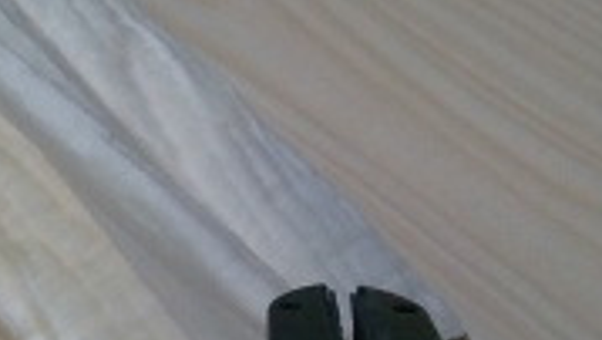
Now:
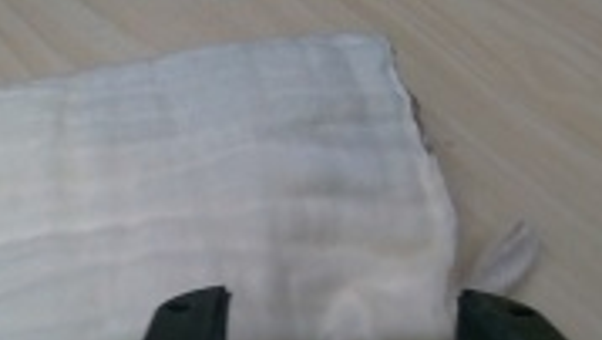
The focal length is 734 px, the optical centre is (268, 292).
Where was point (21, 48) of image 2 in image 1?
out of view
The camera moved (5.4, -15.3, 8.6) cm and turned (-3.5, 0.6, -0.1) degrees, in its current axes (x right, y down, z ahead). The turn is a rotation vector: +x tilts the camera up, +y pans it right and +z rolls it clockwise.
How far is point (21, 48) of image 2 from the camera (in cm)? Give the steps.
Same point in image 1: out of view, so can't triangulate
Depth ≈ 17.6 cm
